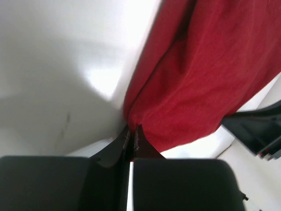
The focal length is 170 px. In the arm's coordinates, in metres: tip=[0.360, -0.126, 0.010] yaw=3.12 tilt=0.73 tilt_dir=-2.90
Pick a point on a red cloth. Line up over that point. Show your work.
Red cloth: at (197, 79)
Spot straight below the gripper: (131, 124)
Offset right in the image ≈ 0.076 m
Offset up in the image ≈ 0.022 m
Image right, in the arm's axes = (cos(yaw), sin(yaw)) = (cos(3.12), sin(3.12)) = (-1.000, 0.022)
Image up, in the arm's axes = (-sin(yaw), cos(yaw)) = (-0.022, -1.000)
Move = offset right × image right + offset up × image up = 0.076 × (-1.000, 0.022) + 0.022 × (-0.022, -1.000) = (-0.076, -0.020) m
Goal = tip + move = (0.360, -0.126) + (-0.076, -0.020) = (0.284, -0.146) m
Distance to move = √((-0.076)² + (-0.020)²) = 0.079 m
Lined up already (within 0.02 m)? 0.079 ≥ 0.02, so no
